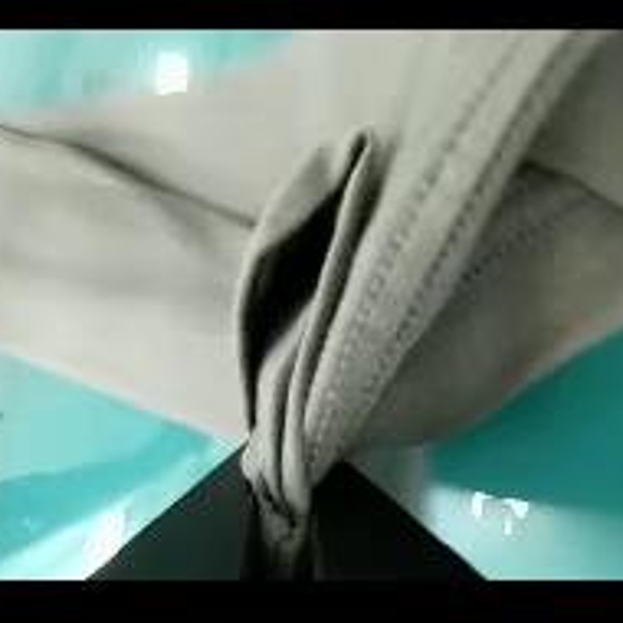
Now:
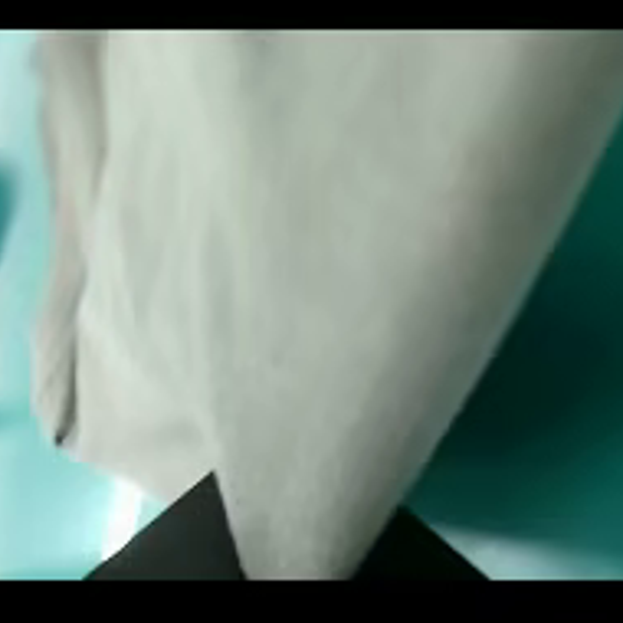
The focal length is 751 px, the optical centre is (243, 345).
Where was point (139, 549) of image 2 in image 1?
on the gripper
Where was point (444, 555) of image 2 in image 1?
on the gripper
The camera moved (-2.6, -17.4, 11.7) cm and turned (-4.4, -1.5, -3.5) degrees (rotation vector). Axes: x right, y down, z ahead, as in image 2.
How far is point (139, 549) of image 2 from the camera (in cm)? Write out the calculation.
In image 1: it moves with the camera, so can't triangulate
Estimated depth ≈ 11.1 cm
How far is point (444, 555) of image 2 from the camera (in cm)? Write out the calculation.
In image 1: it moves with the camera, so can't triangulate
Estimated depth ≈ 11.4 cm
